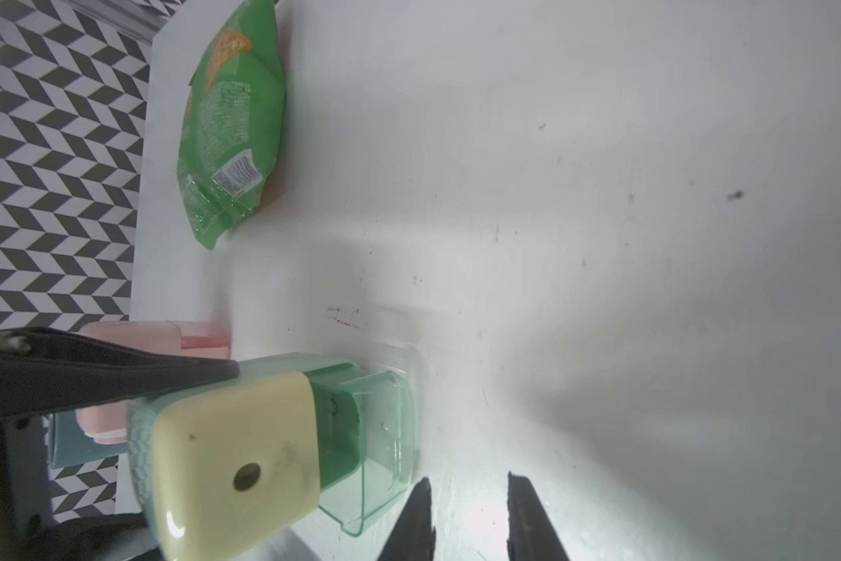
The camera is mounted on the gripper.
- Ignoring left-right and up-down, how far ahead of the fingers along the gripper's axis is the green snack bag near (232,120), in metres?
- Around 0.167 m to go.
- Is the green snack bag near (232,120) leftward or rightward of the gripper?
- The answer is left.
